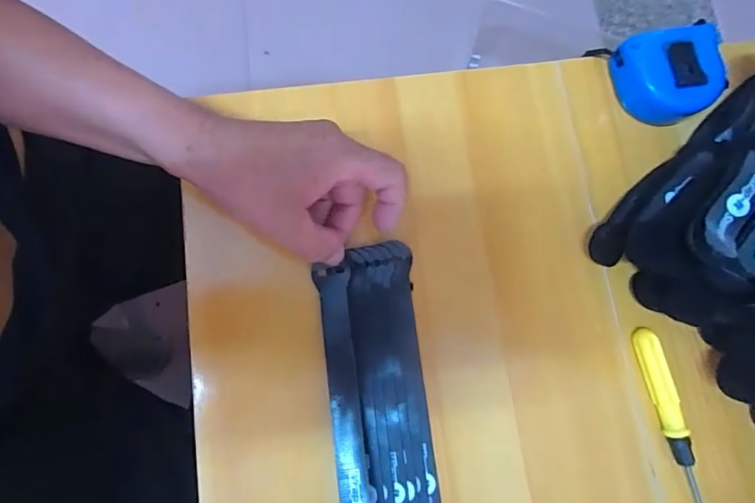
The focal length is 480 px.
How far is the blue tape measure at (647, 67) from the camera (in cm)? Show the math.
Opposite edges: (614, 94), (721, 54)
Actual size ≈ 8.6 cm
Apparent size = √((721 - 614)² + (94 - 54)²) = 114 px
Depth = focal length × actual size / apparent size = 480 × 8.6 / 114 = 36.2 cm
